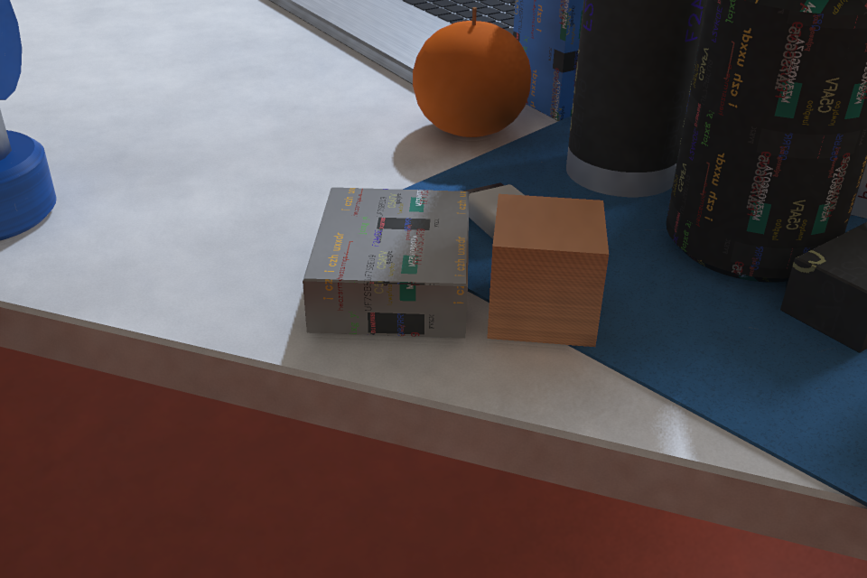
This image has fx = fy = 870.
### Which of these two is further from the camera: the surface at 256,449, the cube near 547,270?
the surface at 256,449

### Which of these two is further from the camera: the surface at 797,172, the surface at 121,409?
the surface at 121,409

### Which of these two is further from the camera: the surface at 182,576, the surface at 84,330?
the surface at 182,576

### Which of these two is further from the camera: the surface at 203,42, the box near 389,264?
the surface at 203,42

